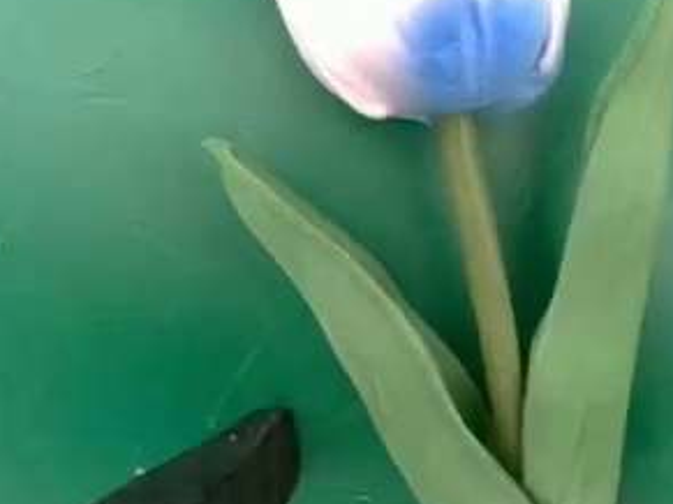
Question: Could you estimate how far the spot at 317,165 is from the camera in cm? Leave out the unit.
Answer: 10.3

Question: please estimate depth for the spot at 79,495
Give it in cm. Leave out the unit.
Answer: 10.4

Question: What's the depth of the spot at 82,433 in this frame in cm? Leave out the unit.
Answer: 10.4

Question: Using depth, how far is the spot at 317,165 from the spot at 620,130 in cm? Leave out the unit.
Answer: 3.9

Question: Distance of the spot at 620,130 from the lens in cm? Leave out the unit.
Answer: 9.2

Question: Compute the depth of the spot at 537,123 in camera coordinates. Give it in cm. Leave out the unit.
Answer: 10.3

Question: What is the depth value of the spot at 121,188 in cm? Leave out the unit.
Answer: 10.2

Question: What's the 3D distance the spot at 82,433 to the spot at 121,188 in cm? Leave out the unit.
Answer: 3.4

